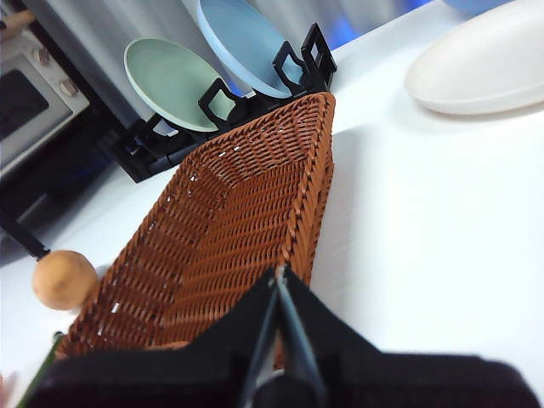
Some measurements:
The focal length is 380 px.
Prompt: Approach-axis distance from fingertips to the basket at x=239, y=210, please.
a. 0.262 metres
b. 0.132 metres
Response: a

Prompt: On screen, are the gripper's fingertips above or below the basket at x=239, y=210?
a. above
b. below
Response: b

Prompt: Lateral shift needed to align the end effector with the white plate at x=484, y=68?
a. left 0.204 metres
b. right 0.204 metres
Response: b

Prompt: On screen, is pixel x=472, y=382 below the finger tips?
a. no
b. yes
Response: b

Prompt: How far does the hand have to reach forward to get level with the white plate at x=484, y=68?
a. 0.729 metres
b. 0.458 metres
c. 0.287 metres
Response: c

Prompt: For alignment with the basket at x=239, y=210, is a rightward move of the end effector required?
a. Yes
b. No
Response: b

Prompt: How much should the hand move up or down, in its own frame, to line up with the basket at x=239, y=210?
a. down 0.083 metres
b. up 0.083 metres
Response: a

